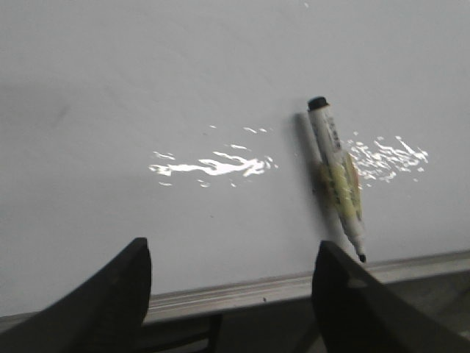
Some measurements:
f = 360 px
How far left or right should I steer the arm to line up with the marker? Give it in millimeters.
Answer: right by 75
